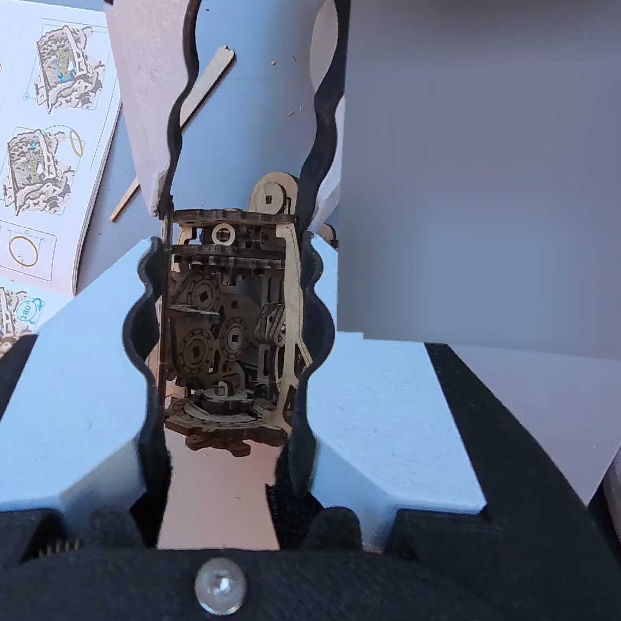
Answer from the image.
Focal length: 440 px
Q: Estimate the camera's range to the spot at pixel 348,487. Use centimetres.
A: 7.1 cm.
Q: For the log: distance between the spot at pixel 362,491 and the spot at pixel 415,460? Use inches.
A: 0.4 in.
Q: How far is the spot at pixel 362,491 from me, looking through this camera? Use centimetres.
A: 6.9 cm.
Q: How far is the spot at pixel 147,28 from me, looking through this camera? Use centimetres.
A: 9.9 cm.
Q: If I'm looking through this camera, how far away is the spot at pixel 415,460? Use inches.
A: 2.9 in.
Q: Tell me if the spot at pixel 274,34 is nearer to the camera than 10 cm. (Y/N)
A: N.
